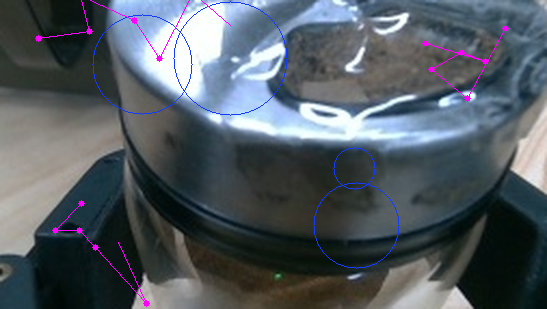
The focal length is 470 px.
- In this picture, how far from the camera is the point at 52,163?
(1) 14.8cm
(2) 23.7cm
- (1)
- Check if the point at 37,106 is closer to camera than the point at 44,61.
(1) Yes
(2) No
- (2)
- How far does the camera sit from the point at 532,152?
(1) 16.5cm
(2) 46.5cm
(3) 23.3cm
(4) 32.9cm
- (1)
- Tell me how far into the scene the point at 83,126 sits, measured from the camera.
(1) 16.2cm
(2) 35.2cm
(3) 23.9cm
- (1)
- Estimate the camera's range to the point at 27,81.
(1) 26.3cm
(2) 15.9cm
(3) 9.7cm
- (2)
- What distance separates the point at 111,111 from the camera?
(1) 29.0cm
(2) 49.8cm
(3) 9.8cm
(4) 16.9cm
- (4)
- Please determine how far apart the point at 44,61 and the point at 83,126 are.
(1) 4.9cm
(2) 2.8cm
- (1)
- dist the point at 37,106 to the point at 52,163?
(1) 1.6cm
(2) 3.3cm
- (2)
